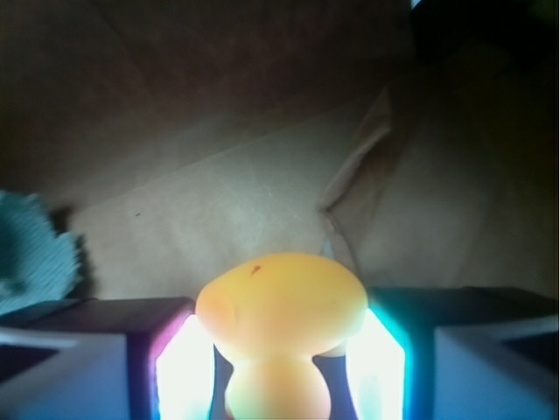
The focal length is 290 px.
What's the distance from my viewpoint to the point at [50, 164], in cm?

10.1 cm

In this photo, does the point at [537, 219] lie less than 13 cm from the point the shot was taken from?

Yes

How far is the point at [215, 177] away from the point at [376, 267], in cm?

5.9 cm

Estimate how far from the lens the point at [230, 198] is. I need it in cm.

9.7 cm

